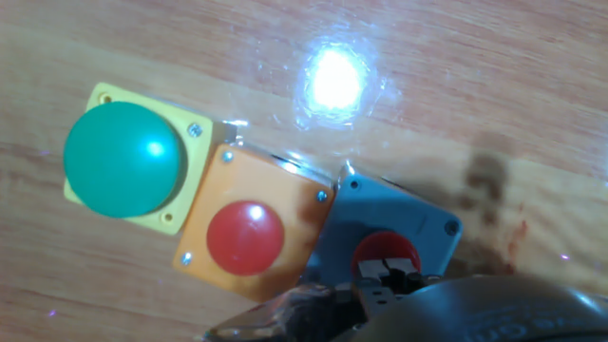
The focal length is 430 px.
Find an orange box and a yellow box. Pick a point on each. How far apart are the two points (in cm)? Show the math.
Orange box: at (262, 200), depth ≈ 24.7 cm
Yellow box: at (165, 218), depth ≈ 25.0 cm
Gap across the image ≈ 5.7 cm
Depth gap = 25.0 - 24.7 = 0.3 cm
Distance = √(gap across the image² + depth gap²) = √(5.7² + 0.3²) = 5.7 cm
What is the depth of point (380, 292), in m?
0.13
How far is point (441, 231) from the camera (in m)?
0.24
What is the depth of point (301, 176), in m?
0.25
